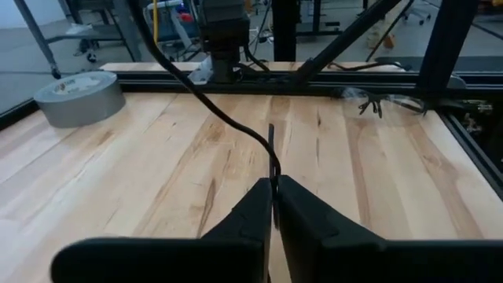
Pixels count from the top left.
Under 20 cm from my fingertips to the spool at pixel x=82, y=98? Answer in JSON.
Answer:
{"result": false}
